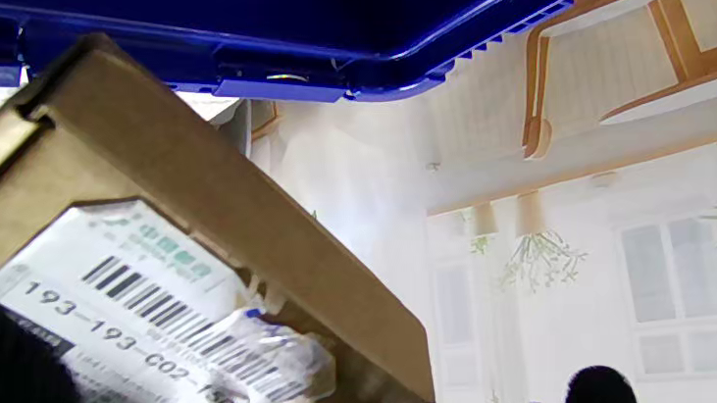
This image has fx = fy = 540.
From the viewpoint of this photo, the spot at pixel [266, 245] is 108 mm away.
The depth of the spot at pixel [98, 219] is 94 mm.
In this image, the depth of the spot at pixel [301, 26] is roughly 256 mm.
